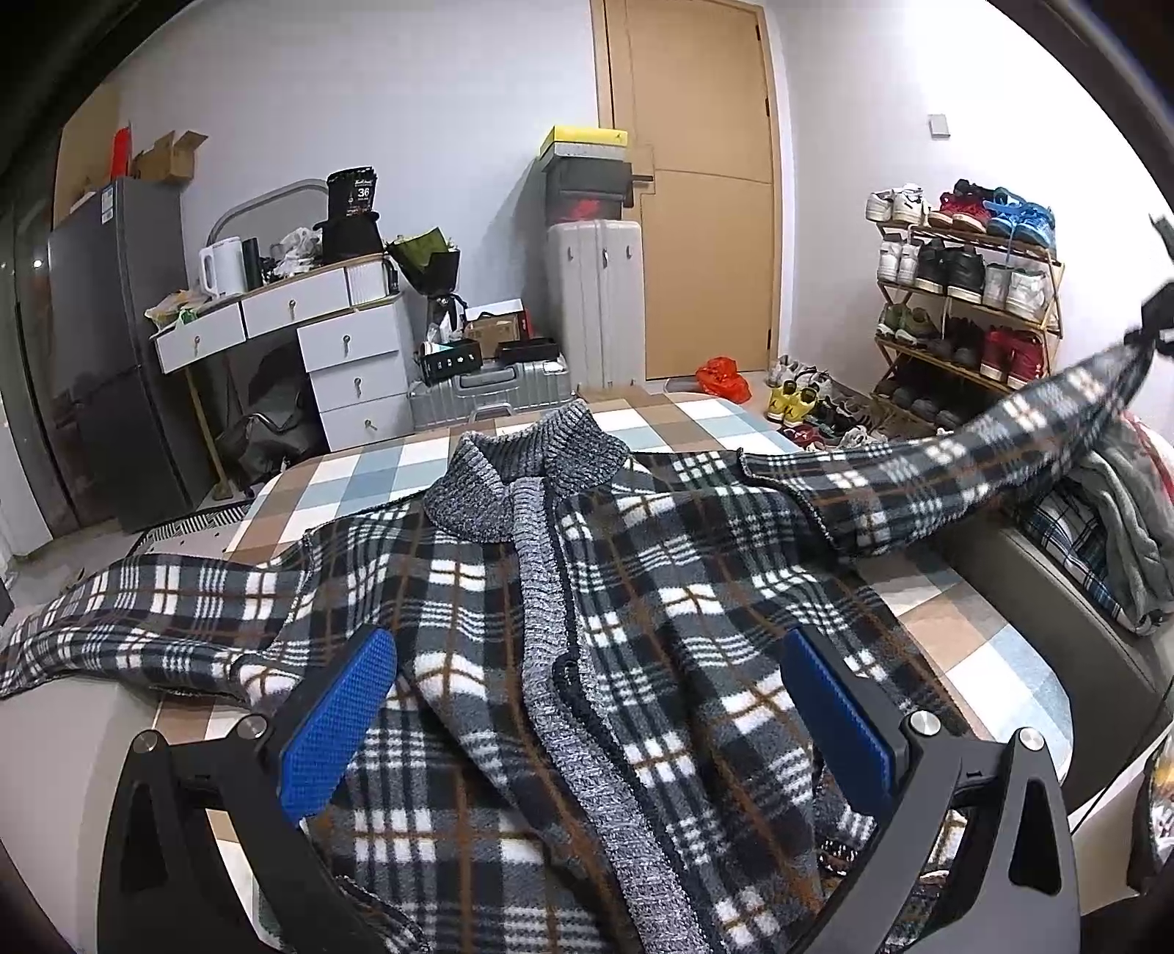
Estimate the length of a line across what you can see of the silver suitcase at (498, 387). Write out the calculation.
Real span ≈ 44.7 cm
Edge pixels: (409, 404), (568, 375)
Apparent span = √((568 − 409)² + (404 − 375)²) = 162 px
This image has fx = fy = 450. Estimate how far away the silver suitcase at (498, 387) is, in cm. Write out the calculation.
Depth = focal length × real span / apparent span = 450 × 44.7 / 162 = 124.2 cm
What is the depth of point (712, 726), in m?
0.203
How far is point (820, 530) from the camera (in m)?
0.305
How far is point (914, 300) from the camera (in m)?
1.150
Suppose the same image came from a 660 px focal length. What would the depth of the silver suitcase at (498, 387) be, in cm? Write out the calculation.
Depth = focal length × real span / apparent span = 660 × 44.7 / 162 = 182.1 cm
